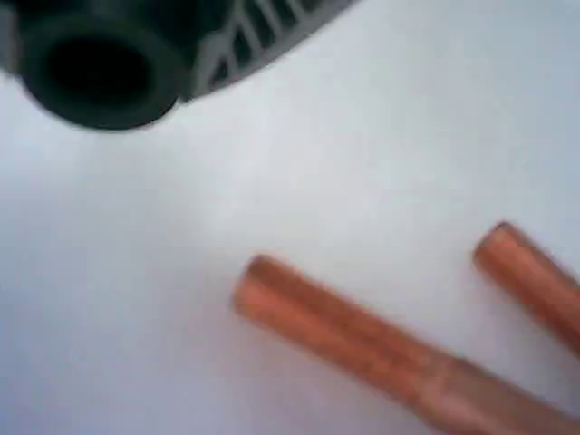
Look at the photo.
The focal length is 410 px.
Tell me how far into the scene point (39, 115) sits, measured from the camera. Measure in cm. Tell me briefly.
Looks like 14.8 cm.

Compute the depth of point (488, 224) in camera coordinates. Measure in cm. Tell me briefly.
Approximately 16.1 cm.

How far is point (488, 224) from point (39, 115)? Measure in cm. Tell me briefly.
Looks like 17.3 cm.

